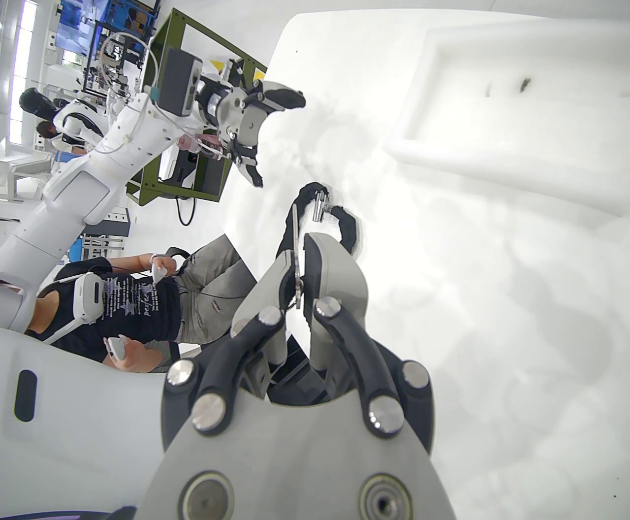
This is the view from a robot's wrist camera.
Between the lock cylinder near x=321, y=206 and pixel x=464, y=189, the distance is 218 millimeters.
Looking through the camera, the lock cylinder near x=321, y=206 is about 417 millimeters away.
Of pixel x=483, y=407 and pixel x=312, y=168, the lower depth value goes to pixel x=483, y=407.
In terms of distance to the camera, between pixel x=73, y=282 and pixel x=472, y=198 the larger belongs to pixel x=73, y=282.
